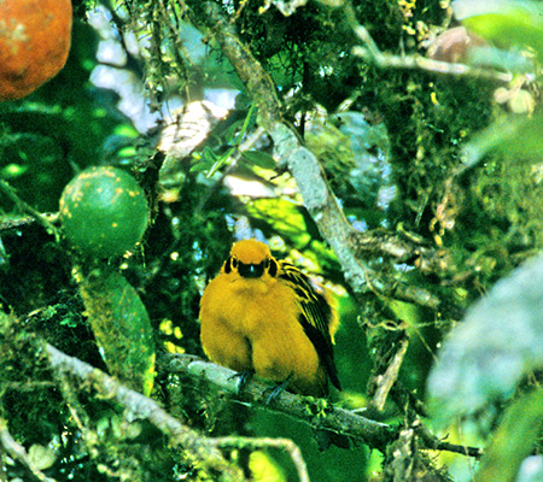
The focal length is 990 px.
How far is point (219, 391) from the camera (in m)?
0.513
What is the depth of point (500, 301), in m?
0.285
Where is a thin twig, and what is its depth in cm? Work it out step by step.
Position in the image: (389, 376)
Opposite edges: (375, 407), (407, 339)
Span in pixels = sqrt((407 - 375)^2 + (407 - 339)^2) = 75 px
True span ≈ 3.6 cm
Depth = focal length * true span / span in pixels = 990 * 3.6 / 75 = 47.5 cm
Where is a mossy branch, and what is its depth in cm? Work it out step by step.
Position in the image: (305, 407)
Opposite edges: (158, 362), (477, 456)
Span in pixels = sqrt((477 - 158)^2 + (456 - 362)^2) = 333 px
True span ≈ 16.6 cm
Depth = focal length * true span / span in pixels = 990 * 16.6 / 333 = 49.4 cm
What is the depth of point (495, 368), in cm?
28.1
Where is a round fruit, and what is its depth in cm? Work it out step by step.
Position in the image: (103, 212)
Opposite edges: (98, 168), (109, 257)
Span in pixels = sqrt((109 - 98)^2 + (257 - 168)^2) = 90 px
True span ≈ 4.1 cm
Depth = focal length * true span / span in pixels = 990 * 4.1 / 90 = 45.1 cm
